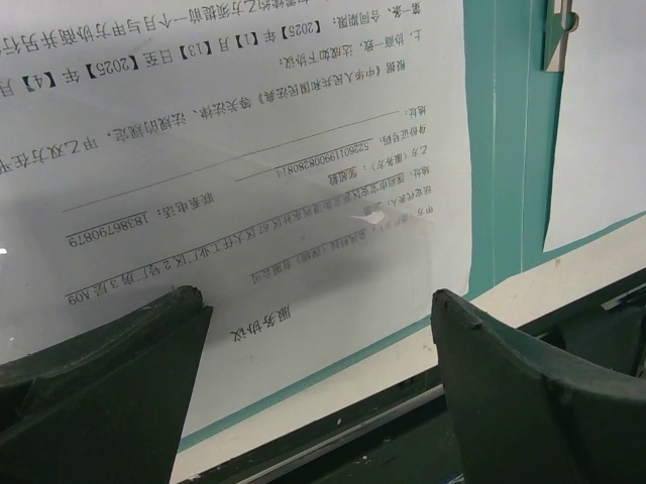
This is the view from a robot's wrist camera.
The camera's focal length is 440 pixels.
- which one closer to camera, the spot at pixel column 590, row 189 or the spot at pixel column 413, row 127? Use a full sentence.
- Comparing how far the spot at pixel column 590, row 189 and the spot at pixel column 413, row 127 are from the camera, the nearer is the spot at pixel column 413, row 127.
- Checking: how far is the spot at pixel column 557, row 179 from my camera right now? No need to be exact. Use a full sentence.
- By my estimate, the spot at pixel column 557, row 179 is 9 in from the camera.
- I need to know: is the spot at pixel column 366, row 63 over 2 in from the camera?
- Yep
- Between the spot at pixel column 633, row 115 and the spot at pixel column 530, row 424, which is further from where the shot was taken? Use a full sentence.
- Out of the spot at pixel column 530, row 424 and the spot at pixel column 633, row 115, the one further from the camera is the spot at pixel column 633, row 115.
- How far is the spot at pixel column 602, row 236 from me, looking through this camera? No need to be exact. Use a full sentence.
- Along the camera's viewing axis, the spot at pixel column 602, row 236 is 11 in out.
